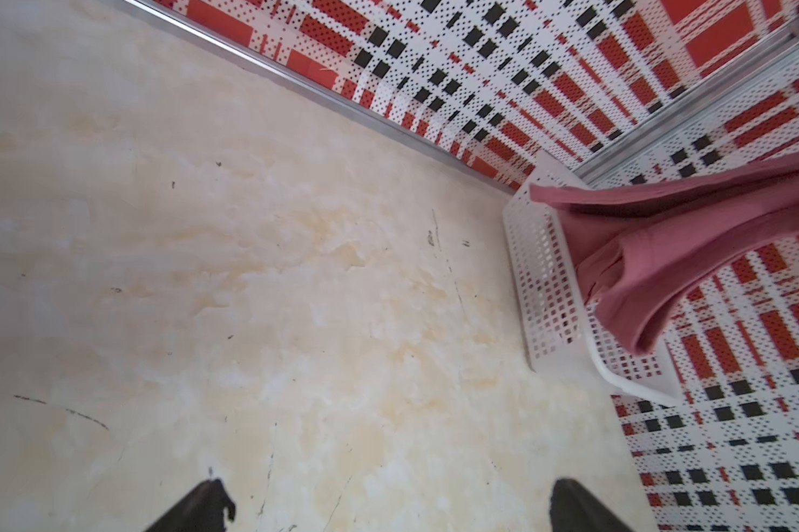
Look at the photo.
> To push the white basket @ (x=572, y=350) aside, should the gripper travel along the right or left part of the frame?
right
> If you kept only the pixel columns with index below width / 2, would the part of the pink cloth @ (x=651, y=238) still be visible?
no
